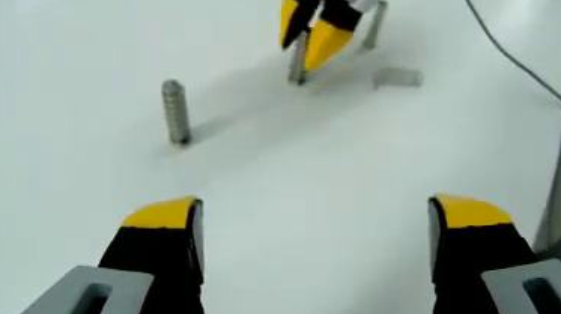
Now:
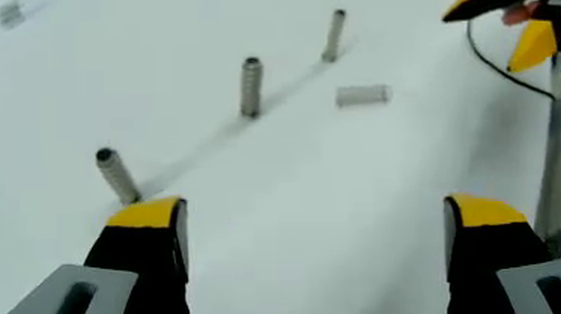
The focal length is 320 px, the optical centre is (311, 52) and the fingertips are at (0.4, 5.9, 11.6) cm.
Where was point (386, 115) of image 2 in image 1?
[419, 99]
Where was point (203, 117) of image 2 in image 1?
[250, 83]
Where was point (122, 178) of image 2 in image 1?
[180, 112]
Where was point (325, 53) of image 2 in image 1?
[366, 40]
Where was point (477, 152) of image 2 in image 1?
[500, 139]
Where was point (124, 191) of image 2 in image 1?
[176, 126]
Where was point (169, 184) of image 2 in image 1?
[215, 132]
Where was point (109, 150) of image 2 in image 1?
[174, 84]
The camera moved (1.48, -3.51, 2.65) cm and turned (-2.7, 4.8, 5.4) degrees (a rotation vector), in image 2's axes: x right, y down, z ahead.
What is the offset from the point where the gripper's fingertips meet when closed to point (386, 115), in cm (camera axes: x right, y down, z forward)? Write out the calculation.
In image 1: (419, 99)
Lens distortion: small
With the camera's turn undone = (419, 99) rotated by (2.7, -4.8, -5.4) degrees = (393, 74)
Parallax in y = 74 − 115 = -41 px
Pixels from centre = 74 − 52 = 22 px
Depth = (focal length × move down − pixels from centre × move ahead) / parallax = (320 × (-3.51) − 22 × 2.65) / (-41) = (-1123.2 − 58.3) / (-41) = -1181.5 / (-41) = 28.8 cm
Right of the camera ≈ 7.0 cm
Down from the camera ≈ 5.9 cm
Offset = (right, down, depth) − fingertips = (7.0, 5.9, 28.8) − (0.4, 5.9, 11.6) = (6.6, 0.0, 17.2) cm
Would the fingertips close on that exact spot? no
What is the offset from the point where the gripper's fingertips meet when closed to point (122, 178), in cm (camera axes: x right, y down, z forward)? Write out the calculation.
In image 1: (180, 112)
Lens distortion: too large to triangulate
Depth by eye ≈ 16.0 cm
Right of the camera ≈ -11.5 cm
Down from the camera ≈ 7.7 cm
Offset = (right, down, depth) − fingertips = (-11.5, 7.7, 16.0) − (0.4, 5.9, 11.6) = (-11.9, 1.8, 4.4) cm
Would the fingertips close on that exact spot? no
